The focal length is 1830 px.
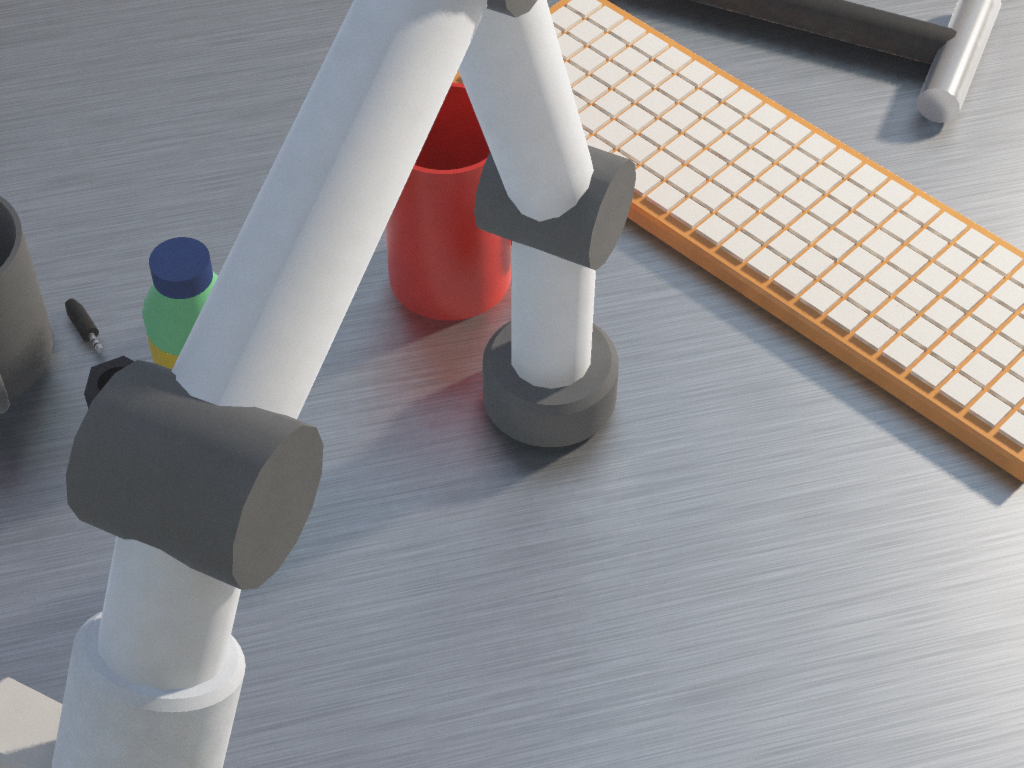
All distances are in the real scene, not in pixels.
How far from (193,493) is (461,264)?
465mm

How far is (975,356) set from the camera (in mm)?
993

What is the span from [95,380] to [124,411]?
0.436 metres

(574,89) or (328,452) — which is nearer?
(328,452)

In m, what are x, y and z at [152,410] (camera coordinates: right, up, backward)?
(-0.110, -0.008, -0.558)

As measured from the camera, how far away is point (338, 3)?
1.205m

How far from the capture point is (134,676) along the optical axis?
1.930 ft

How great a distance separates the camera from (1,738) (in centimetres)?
63.7

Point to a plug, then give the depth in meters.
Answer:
[83,323], 1.016 meters

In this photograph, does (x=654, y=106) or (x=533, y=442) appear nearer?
(x=533, y=442)

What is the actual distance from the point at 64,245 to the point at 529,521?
0.333 metres

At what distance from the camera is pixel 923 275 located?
1.031 meters

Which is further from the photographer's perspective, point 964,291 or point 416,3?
point 964,291

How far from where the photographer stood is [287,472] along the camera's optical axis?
22.21 inches

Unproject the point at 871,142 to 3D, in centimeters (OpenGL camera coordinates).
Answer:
(22.1, 14.8, -112.3)

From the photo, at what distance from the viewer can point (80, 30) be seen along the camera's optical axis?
1187mm

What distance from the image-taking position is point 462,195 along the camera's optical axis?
0.956 meters

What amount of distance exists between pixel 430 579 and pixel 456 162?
247 millimetres
